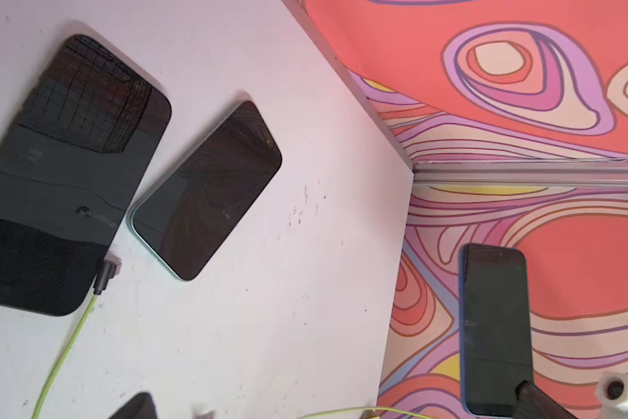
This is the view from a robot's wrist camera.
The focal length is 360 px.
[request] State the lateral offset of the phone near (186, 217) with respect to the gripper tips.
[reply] Left: 0.114 m.
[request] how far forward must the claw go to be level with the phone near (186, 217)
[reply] About 0.186 m.
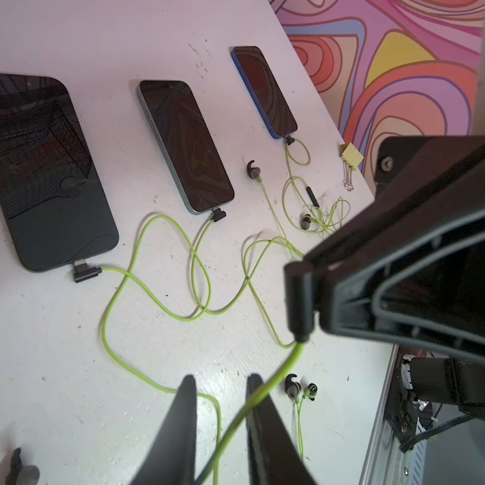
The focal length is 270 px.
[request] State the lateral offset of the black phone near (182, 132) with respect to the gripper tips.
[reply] Left: 0.042 m.
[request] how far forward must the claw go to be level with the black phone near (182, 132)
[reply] About 0.261 m.
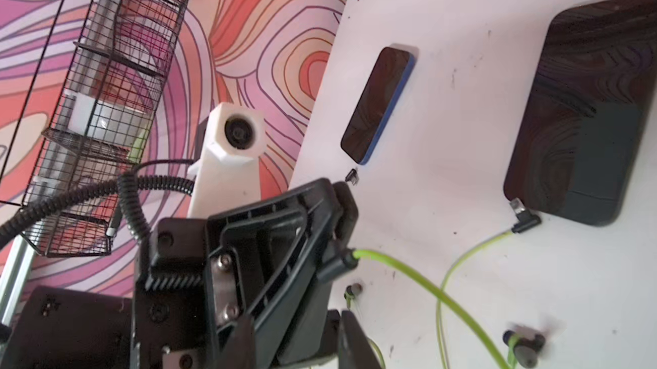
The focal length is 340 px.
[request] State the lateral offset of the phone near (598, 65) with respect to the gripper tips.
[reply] Right: 0.212 m.
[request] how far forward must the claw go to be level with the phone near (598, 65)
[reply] About 0.175 m.
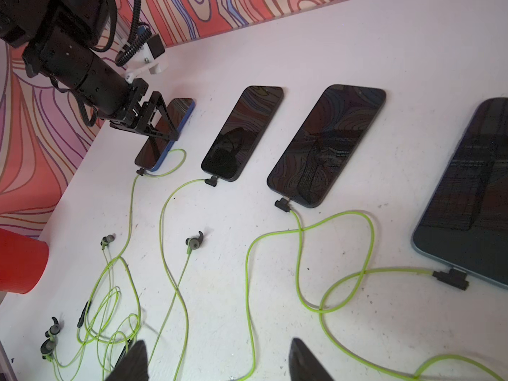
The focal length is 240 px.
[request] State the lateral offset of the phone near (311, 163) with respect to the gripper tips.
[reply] Right: 0.106 m.
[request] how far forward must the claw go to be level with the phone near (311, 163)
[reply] About 0.217 m.
